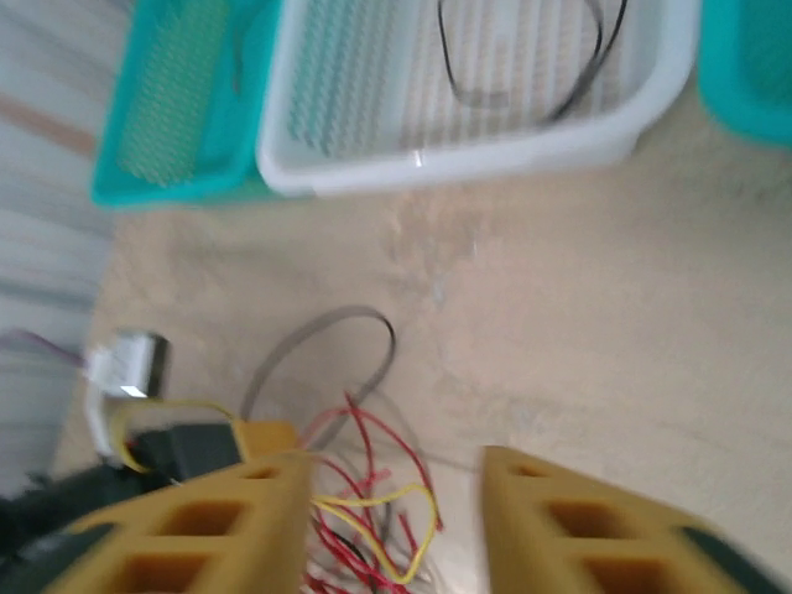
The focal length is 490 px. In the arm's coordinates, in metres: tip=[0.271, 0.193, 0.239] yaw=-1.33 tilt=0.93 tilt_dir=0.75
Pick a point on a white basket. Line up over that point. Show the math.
White basket: at (364, 114)
Spot straight below the gripper: (620, 454)
Error right in the image: about -0.152 m
Error up in the image: about 0.264 m
Image right, in the arm's axes = (cos(yaw), sin(yaw)) = (cos(-1.33), sin(-1.33)) = (0.238, -0.971)
Image up, in the arm's axes = (-sin(yaw), cos(yaw)) = (0.971, 0.238)
Move = error right * image right + error up * image up = -0.152 * (0.238, -0.971) + 0.264 * (0.971, 0.238) = (0.220, 0.210) m
Goal = tip + move = (0.271, 0.193) + (0.220, 0.210) = (0.491, 0.403) m
Length of the move = sqrt(0.220^2 + 0.210^2) = 0.304 m
Lined up already (within 0.02 m)? 0.304 >= 0.02, so no
